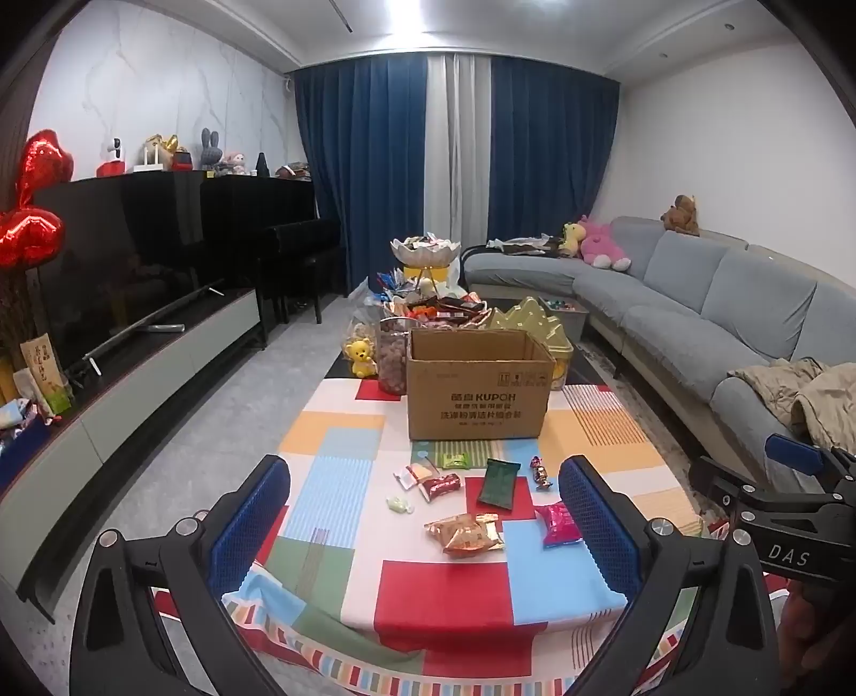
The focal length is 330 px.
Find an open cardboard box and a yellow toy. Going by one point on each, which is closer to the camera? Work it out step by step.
Open cardboard box: pixel (479, 394), depth: about 51.1 cm
Yellow toy: pixel (360, 357), depth: about 74.2 cm
Comparison: 51.1 < 74.2
Answer: open cardboard box
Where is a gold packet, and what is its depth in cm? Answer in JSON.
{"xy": [467, 534], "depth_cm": 34.4}
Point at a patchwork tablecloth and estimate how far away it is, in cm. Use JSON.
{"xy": [444, 595], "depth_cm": 30.6}
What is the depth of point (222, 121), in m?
1.495
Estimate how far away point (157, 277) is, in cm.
120.7
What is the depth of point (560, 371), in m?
0.685
